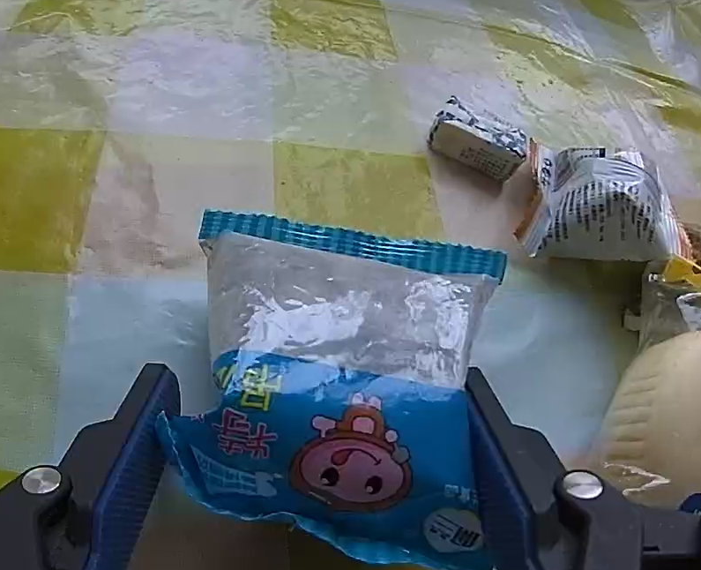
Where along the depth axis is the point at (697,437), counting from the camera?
113mm.
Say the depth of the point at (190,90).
182mm.
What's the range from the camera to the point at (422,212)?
181mm.
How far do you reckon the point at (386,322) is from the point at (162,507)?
68mm.
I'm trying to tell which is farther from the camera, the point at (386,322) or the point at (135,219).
The point at (135,219).
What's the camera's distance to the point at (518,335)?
167mm.
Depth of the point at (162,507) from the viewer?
116mm.
